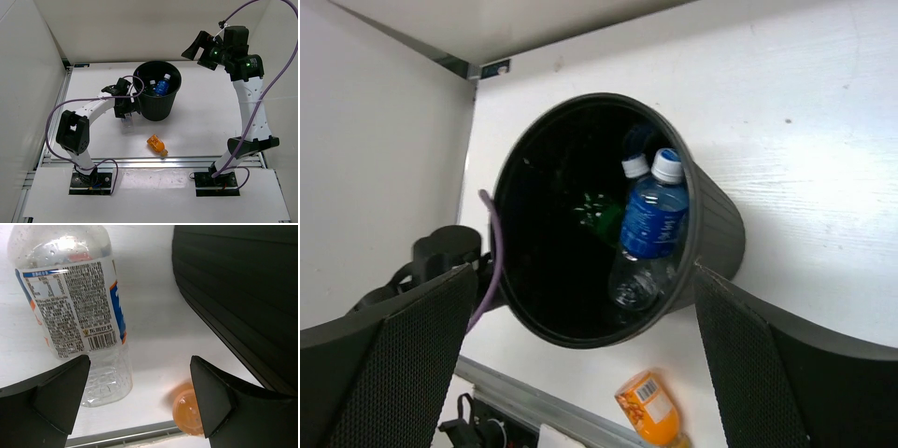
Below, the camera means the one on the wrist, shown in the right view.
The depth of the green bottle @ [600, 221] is four hundred sixty-four millimetres.
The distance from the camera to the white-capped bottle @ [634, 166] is four hundred forty-three millimetres.
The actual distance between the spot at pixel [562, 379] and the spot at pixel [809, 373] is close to six hundred fifty-five millimetres.
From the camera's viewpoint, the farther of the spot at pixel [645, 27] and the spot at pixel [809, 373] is the spot at pixel [645, 27].
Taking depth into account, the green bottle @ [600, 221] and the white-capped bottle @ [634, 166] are eighty millimetres apart.
